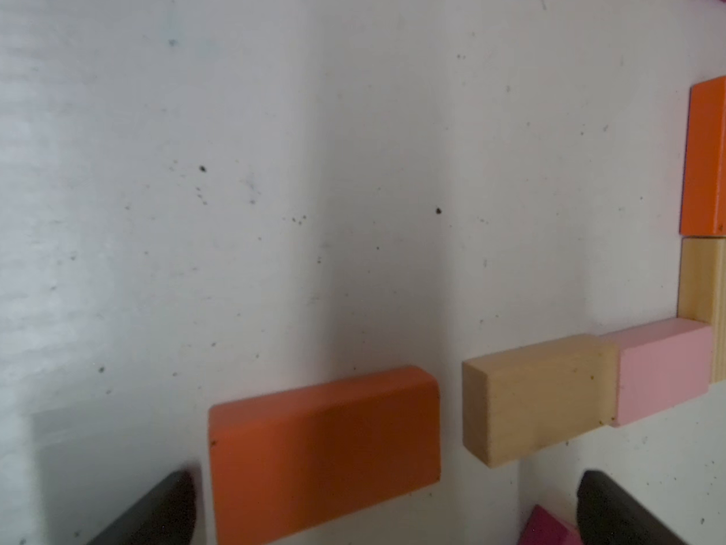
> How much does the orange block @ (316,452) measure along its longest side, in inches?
From one end to the other, the orange block @ (316,452) is roughly 2.4in.
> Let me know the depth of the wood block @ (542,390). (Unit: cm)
The range from the camera to the wood block @ (542,390) is 13.0cm.
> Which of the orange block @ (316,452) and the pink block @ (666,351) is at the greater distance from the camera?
Ranking the orange block @ (316,452) and the pink block @ (666,351) by depth, the farther comes out as the pink block.
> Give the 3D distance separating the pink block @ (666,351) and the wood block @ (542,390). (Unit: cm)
A straight line from the pink block @ (666,351) to the wood block @ (542,390) would be 6.8cm long.
